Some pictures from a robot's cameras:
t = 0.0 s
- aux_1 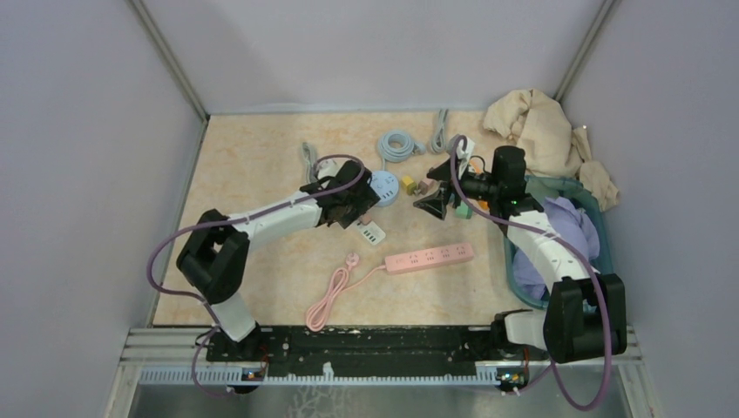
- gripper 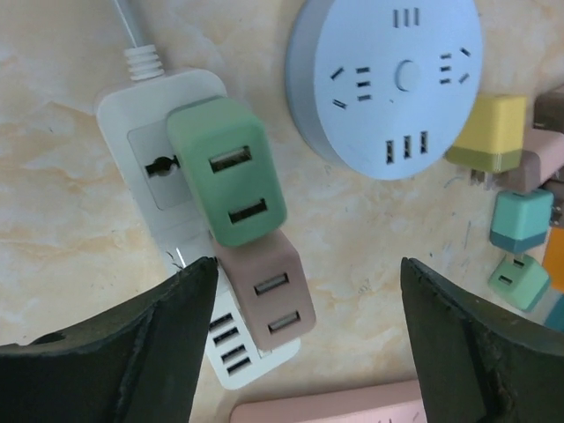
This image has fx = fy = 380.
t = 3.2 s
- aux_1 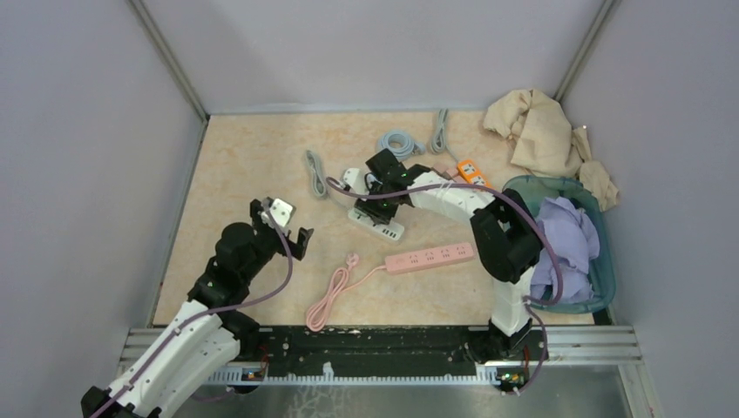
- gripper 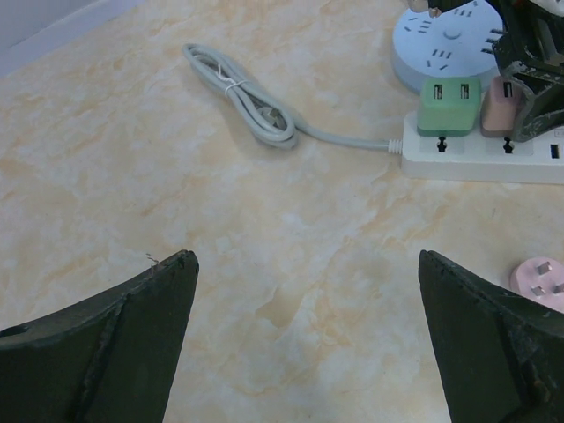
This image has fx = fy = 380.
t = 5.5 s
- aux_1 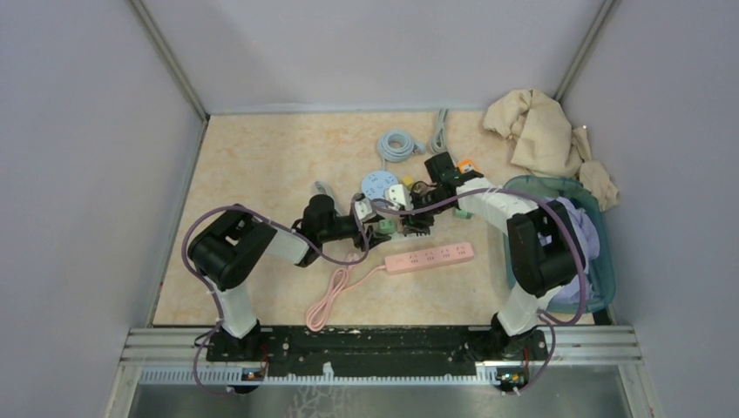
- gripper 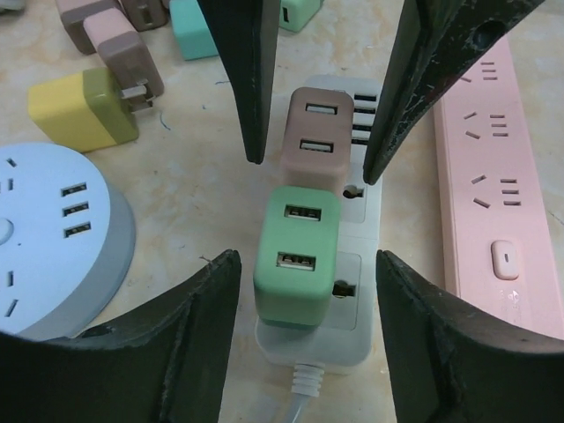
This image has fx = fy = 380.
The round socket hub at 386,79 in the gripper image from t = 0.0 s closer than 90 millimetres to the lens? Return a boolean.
false
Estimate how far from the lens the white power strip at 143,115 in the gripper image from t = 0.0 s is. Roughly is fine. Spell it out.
one hundred forty-three millimetres
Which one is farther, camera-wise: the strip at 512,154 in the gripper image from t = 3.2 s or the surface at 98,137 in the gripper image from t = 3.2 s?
the surface at 98,137 in the gripper image from t = 3.2 s
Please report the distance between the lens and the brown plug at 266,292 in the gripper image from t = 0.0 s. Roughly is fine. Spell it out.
one hundred thirty-four millimetres
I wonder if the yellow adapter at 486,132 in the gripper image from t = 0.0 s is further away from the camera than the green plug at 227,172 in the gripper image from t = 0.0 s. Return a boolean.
true
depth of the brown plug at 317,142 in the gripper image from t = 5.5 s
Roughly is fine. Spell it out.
one hundred forty-two millimetres
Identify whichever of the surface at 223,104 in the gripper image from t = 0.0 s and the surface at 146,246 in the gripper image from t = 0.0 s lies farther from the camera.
the surface at 146,246 in the gripper image from t = 0.0 s
